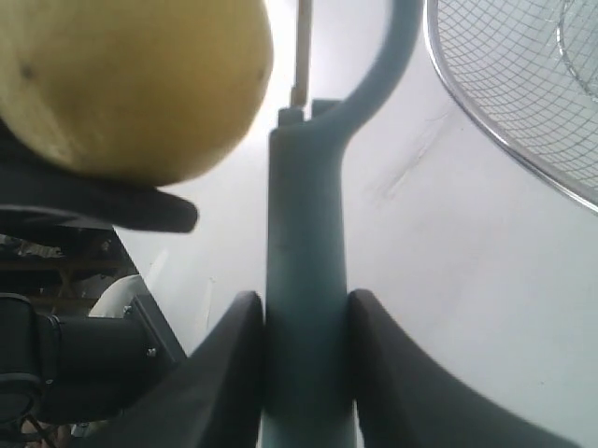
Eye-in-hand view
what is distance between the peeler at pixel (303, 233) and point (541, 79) 22.3 cm.
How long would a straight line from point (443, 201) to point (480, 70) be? 8.3 cm.
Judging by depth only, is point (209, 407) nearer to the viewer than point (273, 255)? Yes.
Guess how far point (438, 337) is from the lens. 27.0 cm.
